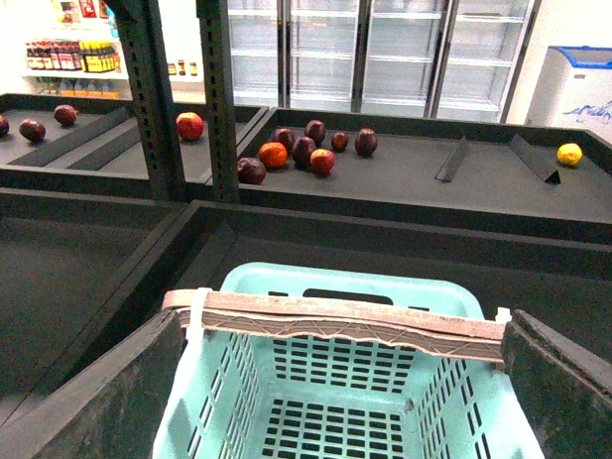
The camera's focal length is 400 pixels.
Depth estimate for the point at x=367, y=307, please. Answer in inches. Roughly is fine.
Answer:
As far as I can tell, the point at x=367, y=307 is 10 in from the camera.
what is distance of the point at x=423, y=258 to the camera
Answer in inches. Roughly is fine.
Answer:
The point at x=423, y=258 has a depth from the camera of 33 in.
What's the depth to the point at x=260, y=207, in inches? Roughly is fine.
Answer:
The point at x=260, y=207 appears at a camera distance of 35 in.
